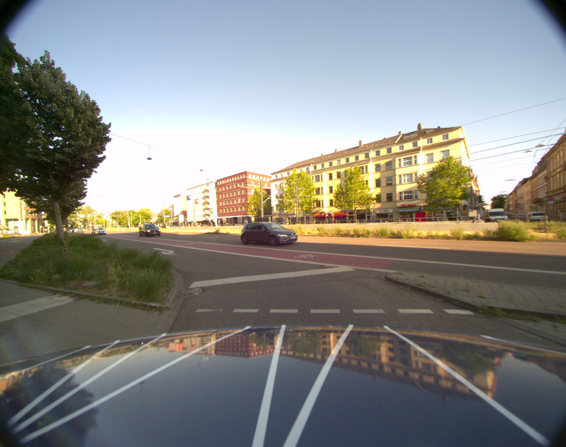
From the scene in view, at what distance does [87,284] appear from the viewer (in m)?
5.54

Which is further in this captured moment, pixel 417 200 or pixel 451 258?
pixel 417 200

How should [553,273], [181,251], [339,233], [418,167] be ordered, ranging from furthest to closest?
[418,167] > [339,233] > [181,251] > [553,273]

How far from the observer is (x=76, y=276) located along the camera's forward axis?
219 inches

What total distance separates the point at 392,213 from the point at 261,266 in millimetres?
42814

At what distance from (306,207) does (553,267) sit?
1835 inches

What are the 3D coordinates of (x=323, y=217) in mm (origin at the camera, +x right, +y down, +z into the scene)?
(11658, -2499, 58965)

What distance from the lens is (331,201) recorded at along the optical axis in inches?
2045

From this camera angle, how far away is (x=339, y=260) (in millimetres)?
7674

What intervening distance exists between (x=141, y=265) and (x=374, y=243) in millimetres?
11181

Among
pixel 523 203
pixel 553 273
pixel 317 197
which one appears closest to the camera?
pixel 553 273

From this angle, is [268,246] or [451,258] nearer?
[451,258]

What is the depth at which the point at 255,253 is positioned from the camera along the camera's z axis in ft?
33.1

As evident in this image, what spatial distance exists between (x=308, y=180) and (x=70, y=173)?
4361 cm

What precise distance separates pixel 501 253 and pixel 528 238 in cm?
327

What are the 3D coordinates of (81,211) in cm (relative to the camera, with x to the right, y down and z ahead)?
(-1854, -134, 1818)

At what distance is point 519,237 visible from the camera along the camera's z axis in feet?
29.6

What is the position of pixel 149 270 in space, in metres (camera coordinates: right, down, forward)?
(-4.72, 1.58, 6.95)

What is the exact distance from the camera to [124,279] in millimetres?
5648

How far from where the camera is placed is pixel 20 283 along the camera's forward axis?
5.33 metres

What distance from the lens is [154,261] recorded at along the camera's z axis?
7.69m

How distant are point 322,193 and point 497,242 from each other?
44.1m

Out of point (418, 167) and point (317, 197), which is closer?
point (418, 167)
